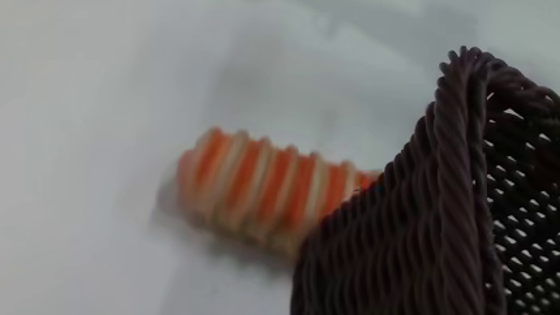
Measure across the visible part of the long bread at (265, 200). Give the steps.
Real size ≈ 5.8 cm
Edge pixels: (250, 242), (285, 147)
Size in the image = √((285 − 250)² + (242 − 147)²) = 101 px
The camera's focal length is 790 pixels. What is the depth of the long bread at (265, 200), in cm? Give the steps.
Depth = focal length × real size / size in the image = 790 × 5.8 / 101 = 45.4 cm
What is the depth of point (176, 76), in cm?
53.2
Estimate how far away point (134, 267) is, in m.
0.422
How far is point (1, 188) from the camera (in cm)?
43.4
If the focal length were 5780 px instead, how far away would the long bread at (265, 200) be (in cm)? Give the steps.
Depth = focal length × real size / size in the image = 5780 × 5.8 / 101 = 331.9 cm
